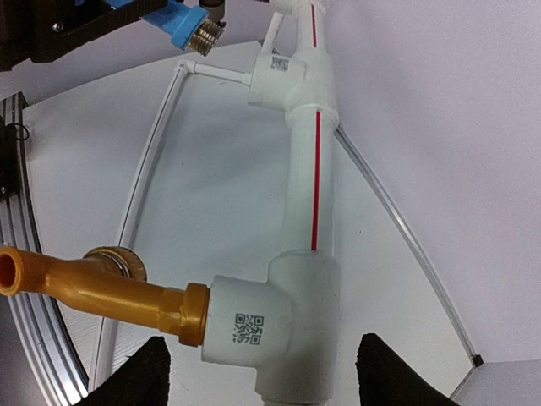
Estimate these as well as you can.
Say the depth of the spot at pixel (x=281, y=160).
63.6 centimeters.
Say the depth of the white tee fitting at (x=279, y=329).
10.1 centimeters.
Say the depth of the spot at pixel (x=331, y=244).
13.2 centimeters.
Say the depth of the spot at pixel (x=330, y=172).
14.7 centimeters.
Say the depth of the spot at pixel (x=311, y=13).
21.9 centimeters.
